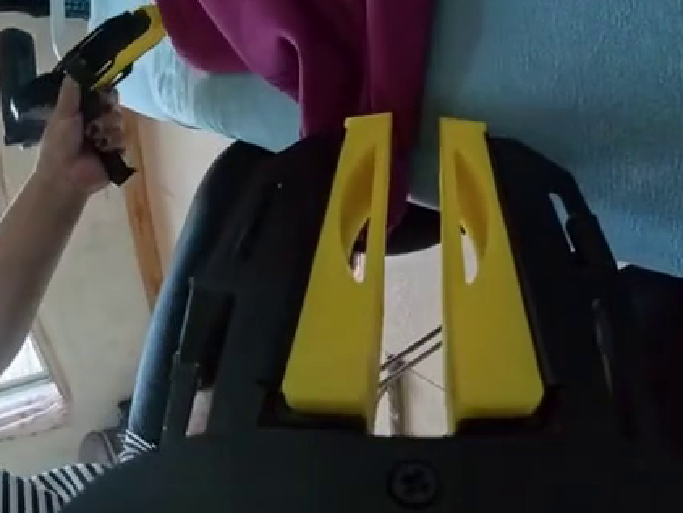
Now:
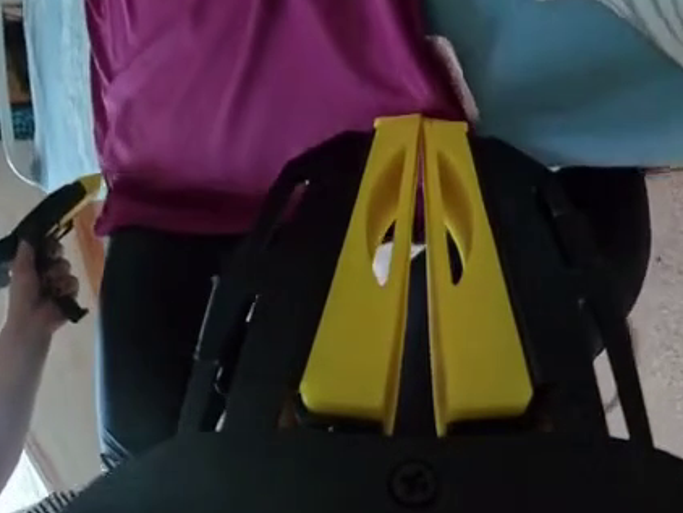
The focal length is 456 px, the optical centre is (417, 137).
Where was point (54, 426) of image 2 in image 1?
[61, 314]
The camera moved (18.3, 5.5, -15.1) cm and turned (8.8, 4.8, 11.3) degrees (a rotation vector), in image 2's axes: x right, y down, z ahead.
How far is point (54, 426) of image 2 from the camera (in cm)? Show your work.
Match in image 1: (61, 314)
Lens distortion: too large to triangulate
Depth by eye ≈ 299.1 cm
